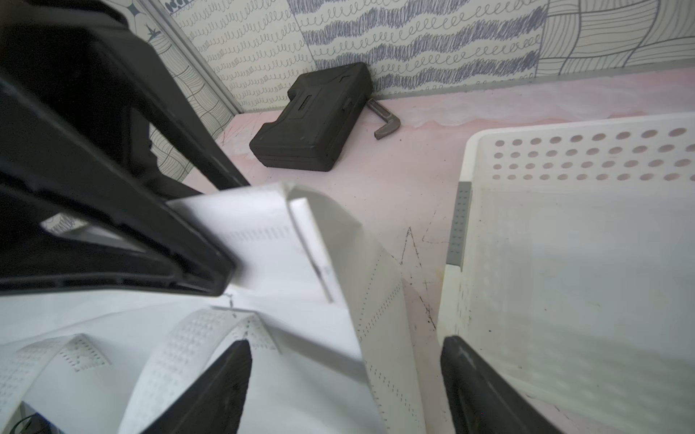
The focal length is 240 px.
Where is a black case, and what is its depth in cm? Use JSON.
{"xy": [302, 140], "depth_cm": 42.0}
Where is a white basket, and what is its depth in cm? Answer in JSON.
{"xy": [568, 291], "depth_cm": 22.2}
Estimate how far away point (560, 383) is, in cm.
19.4
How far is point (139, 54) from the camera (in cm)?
8.9
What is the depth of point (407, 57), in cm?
45.6
